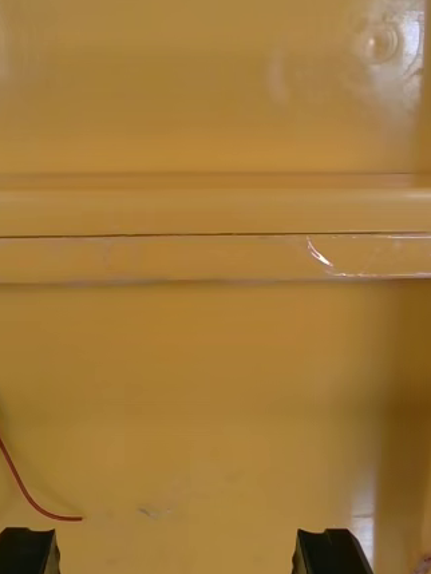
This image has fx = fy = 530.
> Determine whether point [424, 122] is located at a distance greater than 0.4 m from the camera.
No.
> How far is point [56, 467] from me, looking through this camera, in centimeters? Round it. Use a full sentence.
Point [56, 467] is at a depth of 26 cm.
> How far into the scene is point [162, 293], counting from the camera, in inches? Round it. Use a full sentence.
From the viewpoint of this photo, point [162, 293] is 10 in away.
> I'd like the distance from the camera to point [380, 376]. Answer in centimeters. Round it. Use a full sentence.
Point [380, 376] lies at roughly 26 cm from the camera.
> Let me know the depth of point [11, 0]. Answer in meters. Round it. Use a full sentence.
Point [11, 0] appears at a camera distance of 0.21 m.
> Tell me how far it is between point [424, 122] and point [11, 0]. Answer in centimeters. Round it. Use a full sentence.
distance from point [424, 122] to point [11, 0] is roughly 18 cm
